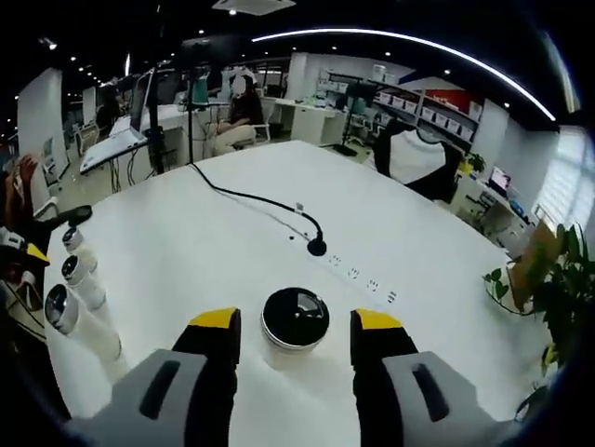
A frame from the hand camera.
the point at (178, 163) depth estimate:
2.05 m
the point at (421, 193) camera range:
0.73 m
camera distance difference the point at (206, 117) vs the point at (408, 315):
1.44 m
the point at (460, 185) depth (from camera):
1.77 m
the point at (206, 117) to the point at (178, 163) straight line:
0.73 m
